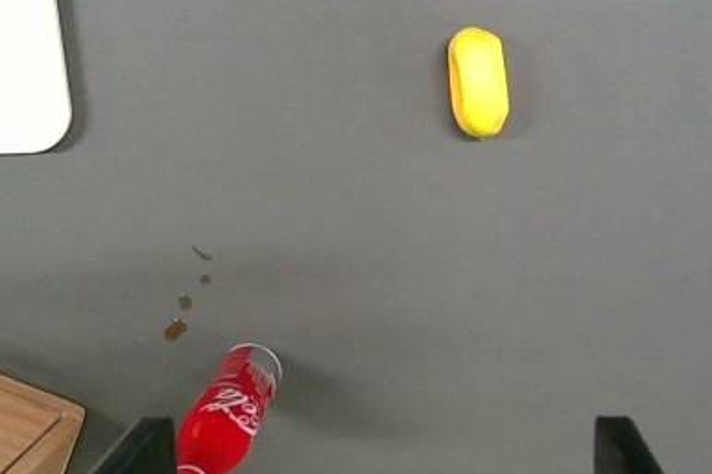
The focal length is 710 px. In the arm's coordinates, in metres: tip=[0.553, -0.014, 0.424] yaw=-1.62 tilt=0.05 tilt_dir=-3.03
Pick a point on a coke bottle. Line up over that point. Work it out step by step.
Coke bottle: pixel (224, 423)
Spot straight below the gripper: (407, 157)
Offset right in the image ~ -0.132 m
Offset up in the image ~ -0.172 m
Image right, in the arm's axes = (cos(yaw), sin(yaw)) = (cos(-1.62), sin(-1.62)) = (-0.049, -0.999)
Image up, in the arm's axes = (-sin(yaw), cos(yaw)) = (0.999, -0.049)
Move = offset right * image right + offset up * image up = -0.132 * (-0.049, -0.999) + (-0.172) * (0.999, -0.049) = (-0.165, 0.140) m
Target = tip + move = (0.553, -0.014) + (-0.165, 0.140) = (0.388, 0.126) m
Distance to move = sqrt((-0.165)**2 + 0.140**2) = 0.216 m
Lined up already (within 0.02 m)? 0.216 >= 0.02, so no
